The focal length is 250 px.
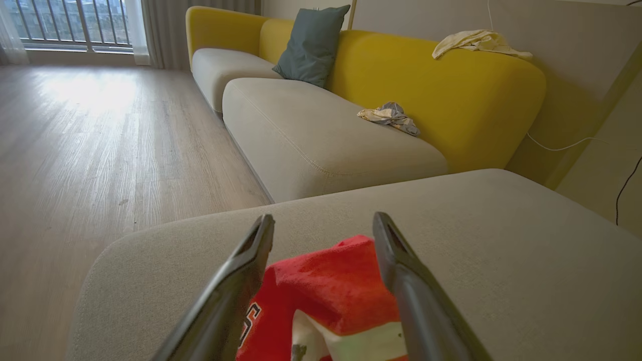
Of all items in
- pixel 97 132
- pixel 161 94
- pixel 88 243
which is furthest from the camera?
pixel 161 94

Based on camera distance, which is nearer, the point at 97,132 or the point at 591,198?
the point at 591,198

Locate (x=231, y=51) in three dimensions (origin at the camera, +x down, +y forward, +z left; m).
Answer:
(-1.006, 1.924, 0.690)

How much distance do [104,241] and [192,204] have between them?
28.2cm

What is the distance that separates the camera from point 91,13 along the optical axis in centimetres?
231.9

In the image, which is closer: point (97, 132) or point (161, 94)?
point (97, 132)

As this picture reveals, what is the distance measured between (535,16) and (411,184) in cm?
83.1

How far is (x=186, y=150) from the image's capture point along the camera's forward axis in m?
1.259

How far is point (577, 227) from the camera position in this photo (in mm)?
528

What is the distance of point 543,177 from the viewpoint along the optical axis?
0.875 metres

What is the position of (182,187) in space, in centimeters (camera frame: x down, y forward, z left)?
(2.7, 100.8, 56.2)

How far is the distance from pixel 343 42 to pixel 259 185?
0.877m

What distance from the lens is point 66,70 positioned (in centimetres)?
212.6

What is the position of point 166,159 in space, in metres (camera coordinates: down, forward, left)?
(-0.102, 1.166, 0.725)

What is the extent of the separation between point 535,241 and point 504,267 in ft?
0.456

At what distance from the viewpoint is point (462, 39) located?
0.891m

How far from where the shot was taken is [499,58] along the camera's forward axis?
29.97 inches

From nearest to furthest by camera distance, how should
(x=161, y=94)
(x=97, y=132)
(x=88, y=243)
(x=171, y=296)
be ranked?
1. (x=171, y=296)
2. (x=88, y=243)
3. (x=97, y=132)
4. (x=161, y=94)

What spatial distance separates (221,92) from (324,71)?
2.023 feet

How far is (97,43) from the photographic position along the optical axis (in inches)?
96.69

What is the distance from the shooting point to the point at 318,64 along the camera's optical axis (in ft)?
4.440

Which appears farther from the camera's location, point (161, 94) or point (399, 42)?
point (161, 94)

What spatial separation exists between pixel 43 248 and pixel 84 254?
12.2cm
